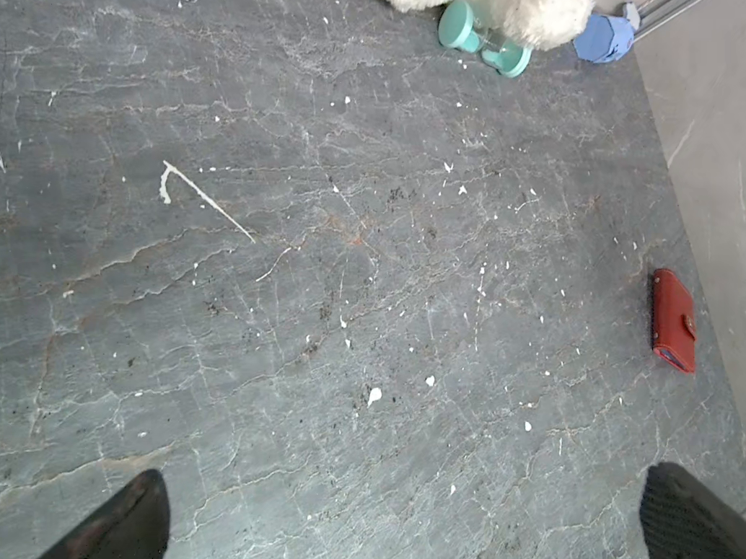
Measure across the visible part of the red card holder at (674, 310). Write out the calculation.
True span ~ 11.3 cm
Opposite edges: (674, 273), (674, 366)
Apparent span = 366 - 273 = 93 px
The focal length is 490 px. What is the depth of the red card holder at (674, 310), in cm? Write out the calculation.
Distance from the camera = focal length * true span / apparent span = 490 * 11.3 / 93 = 59.5 cm
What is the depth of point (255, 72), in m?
0.351
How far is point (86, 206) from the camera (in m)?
0.260
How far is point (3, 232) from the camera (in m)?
0.235
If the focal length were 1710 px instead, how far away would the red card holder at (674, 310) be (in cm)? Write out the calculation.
Distance from the camera = focal length * true span / apparent span = 1710 * 11.3 / 93 = 207.8 cm
